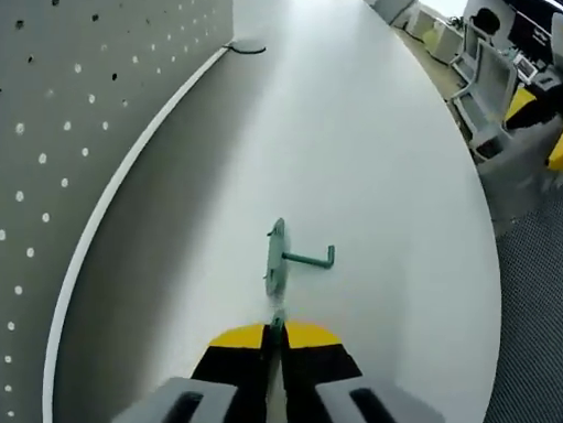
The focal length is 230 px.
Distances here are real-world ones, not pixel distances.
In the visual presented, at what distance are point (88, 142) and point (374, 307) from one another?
0.221 metres

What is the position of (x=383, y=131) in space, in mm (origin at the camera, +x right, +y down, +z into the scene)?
(108, -83, 217)

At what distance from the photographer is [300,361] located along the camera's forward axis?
0.066 meters

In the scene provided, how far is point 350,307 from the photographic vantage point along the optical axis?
0.134 metres

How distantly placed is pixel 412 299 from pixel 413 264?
0.085 ft

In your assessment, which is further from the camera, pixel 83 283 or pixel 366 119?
pixel 366 119

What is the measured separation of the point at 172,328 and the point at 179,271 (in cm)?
3.7

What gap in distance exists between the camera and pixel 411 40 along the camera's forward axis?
299.4cm

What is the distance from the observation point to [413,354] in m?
0.119

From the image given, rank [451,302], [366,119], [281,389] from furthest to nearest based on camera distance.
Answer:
1. [366,119]
2. [451,302]
3. [281,389]

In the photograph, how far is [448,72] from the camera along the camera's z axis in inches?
98.19

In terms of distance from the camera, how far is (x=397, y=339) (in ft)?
0.409

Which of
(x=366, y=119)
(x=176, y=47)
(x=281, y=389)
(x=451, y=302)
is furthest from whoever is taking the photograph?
(x=366, y=119)

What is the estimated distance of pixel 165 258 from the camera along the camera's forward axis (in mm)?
136

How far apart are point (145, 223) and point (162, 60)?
148 mm

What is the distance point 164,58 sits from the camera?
0.528 feet

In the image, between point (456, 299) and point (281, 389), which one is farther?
point (456, 299)

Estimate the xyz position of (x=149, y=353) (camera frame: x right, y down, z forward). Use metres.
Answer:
(-0.079, 0.086, 0.105)

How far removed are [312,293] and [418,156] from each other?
0.177 meters

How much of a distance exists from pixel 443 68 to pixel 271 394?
4.258 m

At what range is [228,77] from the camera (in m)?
0.238

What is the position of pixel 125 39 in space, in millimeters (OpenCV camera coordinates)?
(-111, -125, 103)

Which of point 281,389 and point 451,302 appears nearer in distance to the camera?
point 281,389
